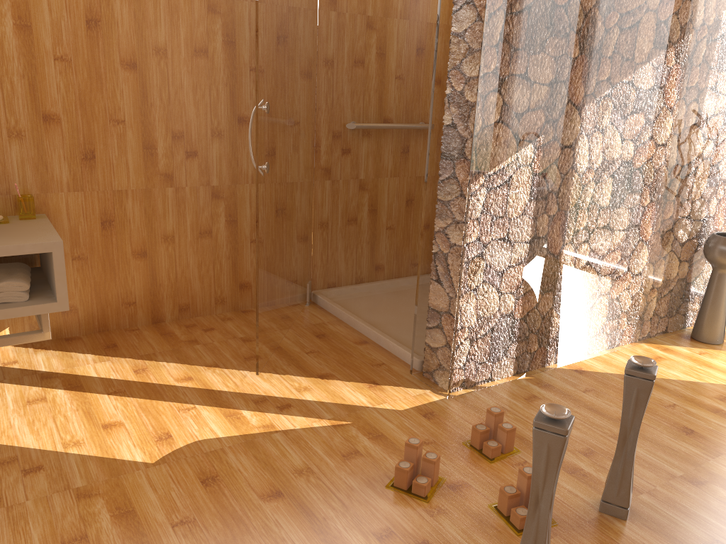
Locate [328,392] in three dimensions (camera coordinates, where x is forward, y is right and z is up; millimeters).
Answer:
(2450, -134, -471)

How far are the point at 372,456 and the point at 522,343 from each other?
2.91ft

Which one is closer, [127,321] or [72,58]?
[72,58]

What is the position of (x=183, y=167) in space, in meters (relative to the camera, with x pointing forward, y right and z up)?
(2.91, -0.83, 0.48)

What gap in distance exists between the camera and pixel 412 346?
103 inches

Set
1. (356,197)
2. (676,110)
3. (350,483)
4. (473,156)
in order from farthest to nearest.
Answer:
(356,197), (676,110), (473,156), (350,483)

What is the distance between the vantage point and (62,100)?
257cm

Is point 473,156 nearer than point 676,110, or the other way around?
point 473,156

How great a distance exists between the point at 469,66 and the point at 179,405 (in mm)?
1581

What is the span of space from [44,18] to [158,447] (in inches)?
67.7

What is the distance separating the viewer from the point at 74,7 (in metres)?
2.50

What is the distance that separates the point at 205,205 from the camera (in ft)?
9.87

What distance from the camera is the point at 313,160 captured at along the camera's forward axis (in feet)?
10.5

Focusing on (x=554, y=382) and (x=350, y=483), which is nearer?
(x=350, y=483)

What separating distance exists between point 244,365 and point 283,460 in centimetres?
72

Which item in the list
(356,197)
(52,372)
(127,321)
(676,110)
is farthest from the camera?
(356,197)

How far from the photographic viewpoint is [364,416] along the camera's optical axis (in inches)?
90.1

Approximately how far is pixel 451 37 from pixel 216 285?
1.68 meters

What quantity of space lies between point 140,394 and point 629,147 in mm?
2203

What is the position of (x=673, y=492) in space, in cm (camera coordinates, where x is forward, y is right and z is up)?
(194, 96, -68)

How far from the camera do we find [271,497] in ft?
5.98

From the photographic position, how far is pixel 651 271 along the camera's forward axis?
2963 mm

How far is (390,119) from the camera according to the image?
344 centimetres
